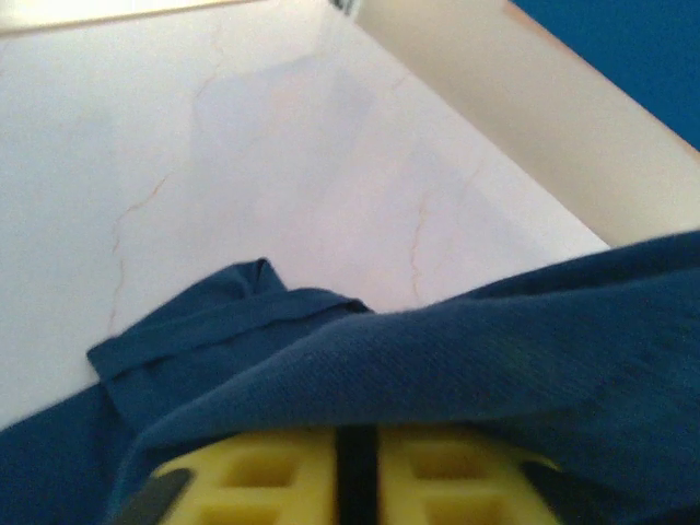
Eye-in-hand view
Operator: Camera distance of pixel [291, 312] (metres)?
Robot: 0.321 metres
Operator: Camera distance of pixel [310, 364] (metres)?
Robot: 0.068 metres
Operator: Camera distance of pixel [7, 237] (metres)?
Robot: 0.307 metres
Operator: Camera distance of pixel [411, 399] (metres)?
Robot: 0.062 metres
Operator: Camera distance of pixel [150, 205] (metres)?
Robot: 0.361 metres
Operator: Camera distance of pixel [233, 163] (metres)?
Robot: 0.417 metres
